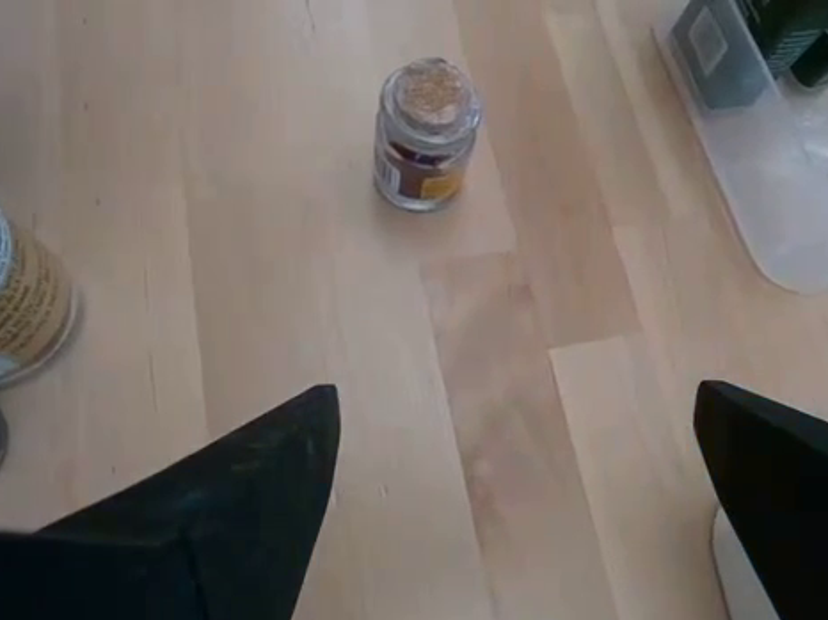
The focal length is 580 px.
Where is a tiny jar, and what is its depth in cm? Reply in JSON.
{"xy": [429, 116], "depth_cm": 21.0}
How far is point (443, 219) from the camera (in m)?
0.26
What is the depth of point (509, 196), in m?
0.27
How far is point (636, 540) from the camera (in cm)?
23.1
